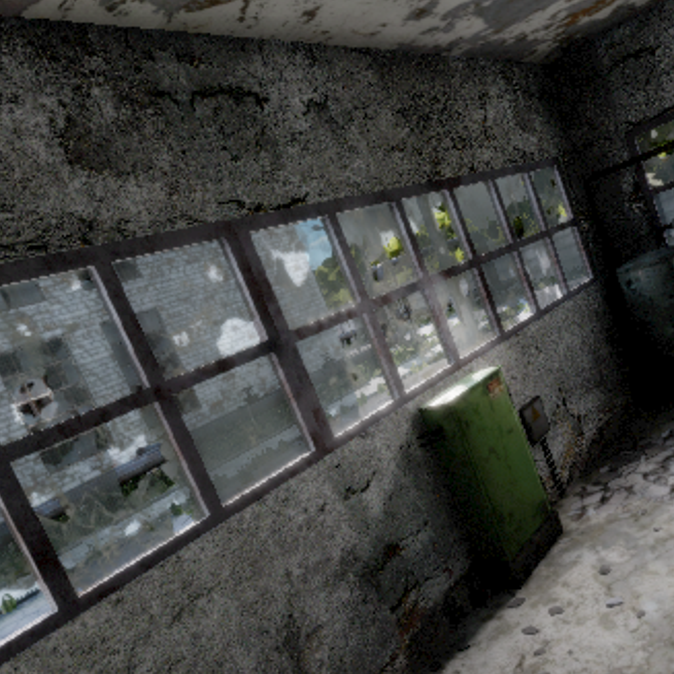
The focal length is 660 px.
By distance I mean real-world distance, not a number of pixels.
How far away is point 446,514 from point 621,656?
263 centimetres

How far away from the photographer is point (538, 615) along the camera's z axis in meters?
6.88

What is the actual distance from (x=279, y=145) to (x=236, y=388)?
93.0 feet

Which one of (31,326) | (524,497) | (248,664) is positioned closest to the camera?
(248,664)

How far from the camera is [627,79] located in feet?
39.4

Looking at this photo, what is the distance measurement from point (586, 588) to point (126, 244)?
5878mm

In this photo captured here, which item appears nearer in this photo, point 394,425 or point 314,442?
point 314,442

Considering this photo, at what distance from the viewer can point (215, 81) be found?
22.9 ft

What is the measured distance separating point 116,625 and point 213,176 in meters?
4.00

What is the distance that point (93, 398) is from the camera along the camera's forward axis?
99.3 feet

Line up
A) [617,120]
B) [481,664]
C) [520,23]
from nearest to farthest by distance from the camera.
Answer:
[481,664] → [520,23] → [617,120]

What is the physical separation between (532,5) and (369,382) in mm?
23474

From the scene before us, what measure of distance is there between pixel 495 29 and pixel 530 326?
444cm

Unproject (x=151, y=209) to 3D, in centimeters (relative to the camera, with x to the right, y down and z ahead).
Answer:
(-153, -107, 614)

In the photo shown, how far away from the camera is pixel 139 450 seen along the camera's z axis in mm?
30643

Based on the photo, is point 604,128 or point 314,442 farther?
point 604,128

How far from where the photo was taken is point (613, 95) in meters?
12.3

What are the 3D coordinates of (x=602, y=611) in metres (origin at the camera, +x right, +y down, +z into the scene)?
(2.81, 2.91, 6.43)

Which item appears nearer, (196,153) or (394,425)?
(196,153)

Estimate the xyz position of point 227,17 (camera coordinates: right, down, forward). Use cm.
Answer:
(-97, -305, 686)

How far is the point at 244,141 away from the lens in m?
7.04

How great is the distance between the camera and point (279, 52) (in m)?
7.71

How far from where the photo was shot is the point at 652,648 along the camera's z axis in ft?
18.2
